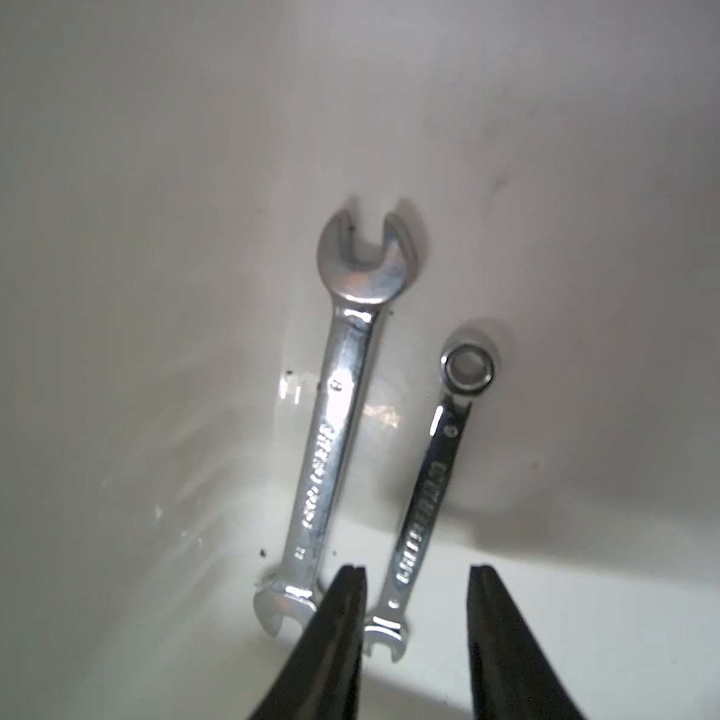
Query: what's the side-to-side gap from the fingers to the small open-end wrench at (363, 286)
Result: 1.0 centimeters to the left
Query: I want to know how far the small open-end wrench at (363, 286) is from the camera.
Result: 8.5 centimeters
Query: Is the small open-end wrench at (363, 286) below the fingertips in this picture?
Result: no
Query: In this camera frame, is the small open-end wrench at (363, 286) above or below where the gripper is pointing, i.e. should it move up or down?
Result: up
